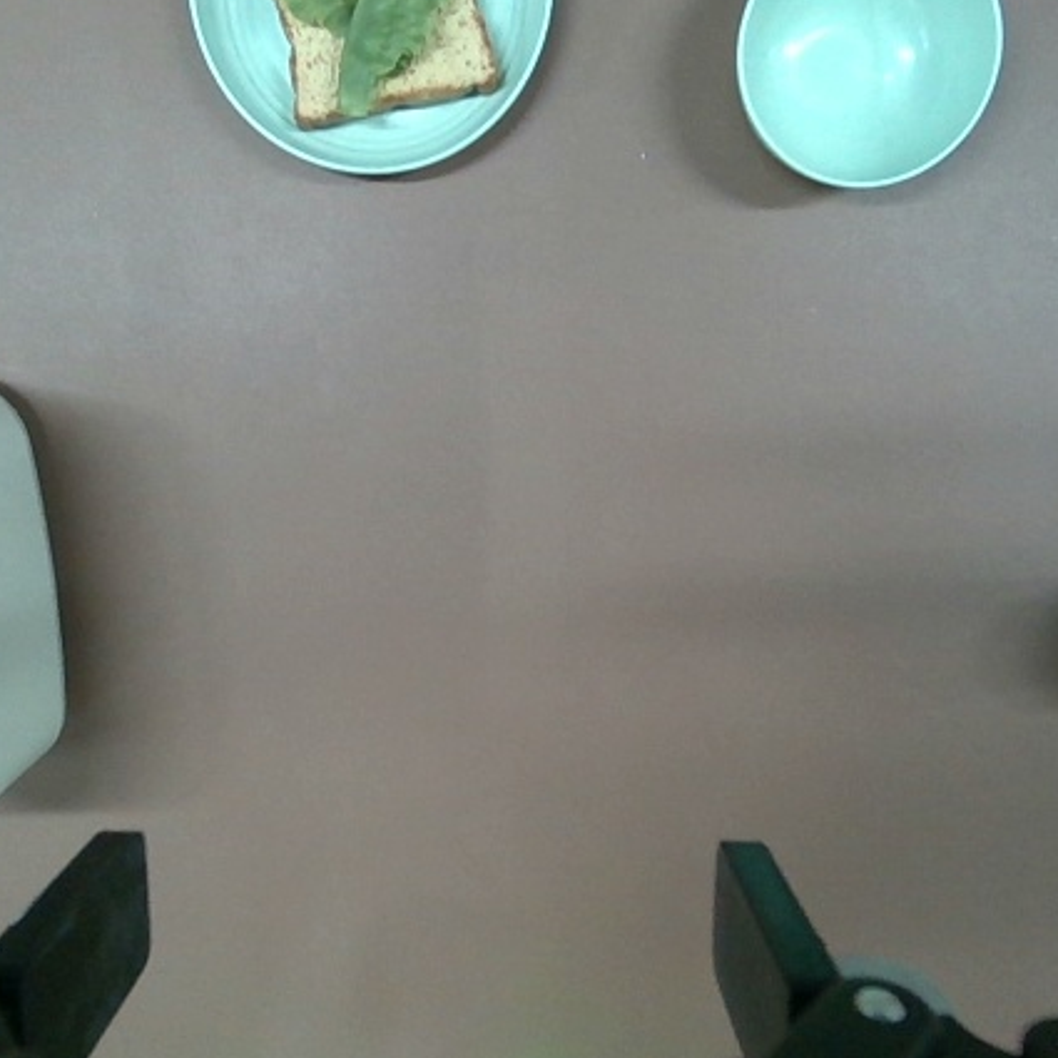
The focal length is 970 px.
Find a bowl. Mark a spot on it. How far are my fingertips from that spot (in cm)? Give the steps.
Where the fingertips would meet: at (432, 893), depth ~ 16.4 cm
Bowl: at (870, 31), depth ~ 52.1 cm
Forward = object depth - fingertip depth = 52.1 - 16.4 = 35.7 cm
Right of the fingertips ~ 21.6 cm
Down from the fingertips ~ -33.3 cm
Total distance = sqrt(forward**2 + right**2 + down**2) = sqrt(35.7**2 + 21.6**2 + (-33.3)**2) = 53.4 cm
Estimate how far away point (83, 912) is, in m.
0.127
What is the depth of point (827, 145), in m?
0.531
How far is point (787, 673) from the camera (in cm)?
61.5
